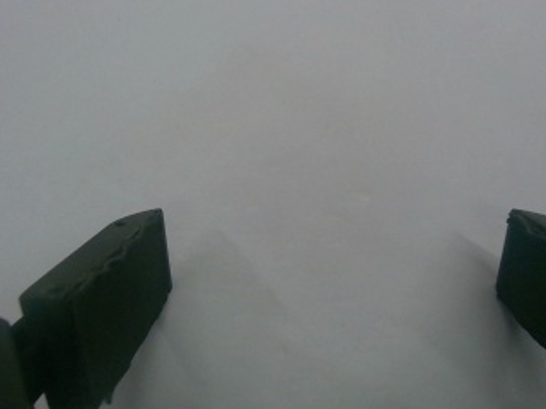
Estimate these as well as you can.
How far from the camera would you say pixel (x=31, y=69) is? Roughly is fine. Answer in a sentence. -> The camera is 14 cm from pixel (x=31, y=69).
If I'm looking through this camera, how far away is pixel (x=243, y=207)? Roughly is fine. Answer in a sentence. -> It's 11 cm away.
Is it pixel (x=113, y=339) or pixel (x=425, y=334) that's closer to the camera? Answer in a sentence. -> Pixel (x=113, y=339) is closest.
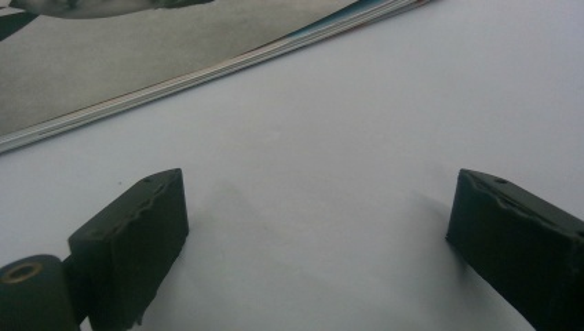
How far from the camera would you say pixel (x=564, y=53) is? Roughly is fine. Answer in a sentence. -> The camera is 14 cm from pixel (x=564, y=53).
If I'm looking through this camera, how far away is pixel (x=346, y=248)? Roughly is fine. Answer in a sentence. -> It's 10 cm away.
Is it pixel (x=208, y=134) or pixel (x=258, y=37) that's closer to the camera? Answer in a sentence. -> Pixel (x=208, y=134) is closest.
